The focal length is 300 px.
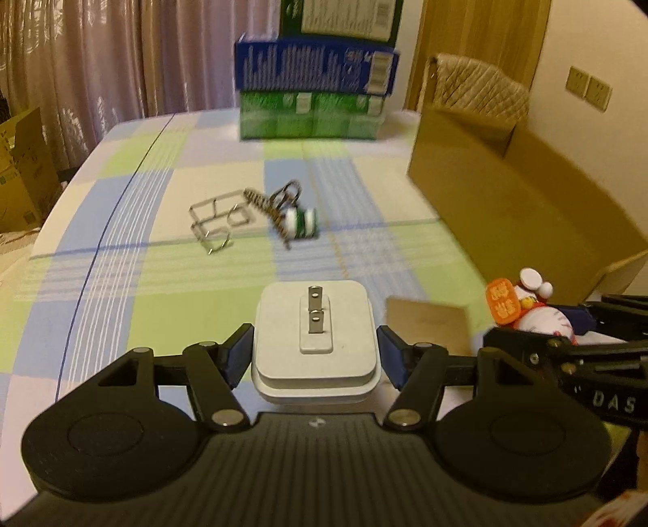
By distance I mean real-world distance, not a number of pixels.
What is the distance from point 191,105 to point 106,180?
1.087 meters

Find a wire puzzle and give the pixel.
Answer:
(219, 221)

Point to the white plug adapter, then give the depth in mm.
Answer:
(315,340), 132 mm

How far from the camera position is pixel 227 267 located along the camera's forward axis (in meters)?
0.304

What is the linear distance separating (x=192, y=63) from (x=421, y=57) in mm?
1054

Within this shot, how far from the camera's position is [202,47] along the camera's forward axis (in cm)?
107.8

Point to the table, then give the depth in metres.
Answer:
[121,244], 0.310 metres

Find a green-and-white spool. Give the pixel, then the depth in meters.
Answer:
(301, 221), 0.330 meters

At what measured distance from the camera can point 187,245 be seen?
1.051ft

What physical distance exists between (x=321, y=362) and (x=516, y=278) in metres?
0.245

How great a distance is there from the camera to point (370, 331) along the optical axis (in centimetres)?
13.8

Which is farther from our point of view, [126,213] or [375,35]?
[375,35]

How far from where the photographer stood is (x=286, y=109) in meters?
0.480

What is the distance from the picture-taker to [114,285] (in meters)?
0.269

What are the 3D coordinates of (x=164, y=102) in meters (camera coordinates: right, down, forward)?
(-0.736, -0.745, 1.183)

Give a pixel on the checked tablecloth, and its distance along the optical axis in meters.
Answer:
(121, 283), 0.272 meters

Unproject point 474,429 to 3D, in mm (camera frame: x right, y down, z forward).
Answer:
(33, 36, 50)

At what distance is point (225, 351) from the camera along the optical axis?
10.8 centimetres

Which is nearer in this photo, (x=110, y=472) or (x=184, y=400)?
(x=110, y=472)

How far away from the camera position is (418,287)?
1.006ft

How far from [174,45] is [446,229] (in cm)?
139.5

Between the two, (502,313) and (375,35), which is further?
(375,35)
